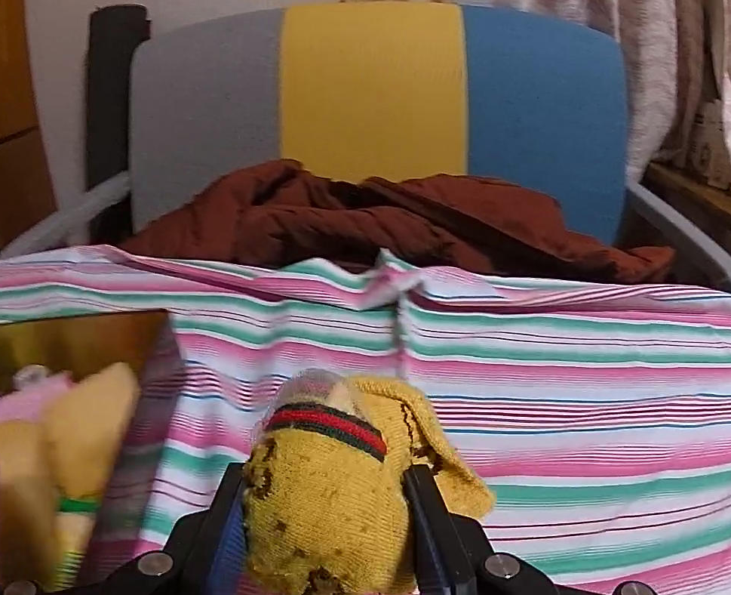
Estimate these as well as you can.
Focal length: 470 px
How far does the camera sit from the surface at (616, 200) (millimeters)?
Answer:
896 millimeters
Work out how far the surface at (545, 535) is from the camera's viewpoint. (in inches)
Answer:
8.0 inches
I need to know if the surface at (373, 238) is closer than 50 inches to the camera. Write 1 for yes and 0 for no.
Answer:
1
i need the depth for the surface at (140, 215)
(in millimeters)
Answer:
986 millimeters
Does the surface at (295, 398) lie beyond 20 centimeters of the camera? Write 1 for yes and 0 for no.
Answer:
0
